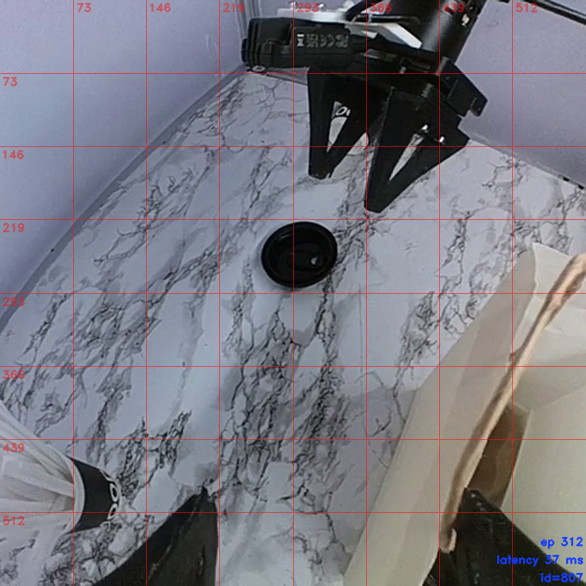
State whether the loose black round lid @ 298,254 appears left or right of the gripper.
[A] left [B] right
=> [A]
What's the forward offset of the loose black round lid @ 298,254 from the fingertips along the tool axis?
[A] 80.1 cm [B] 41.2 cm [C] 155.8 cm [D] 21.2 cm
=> [B]
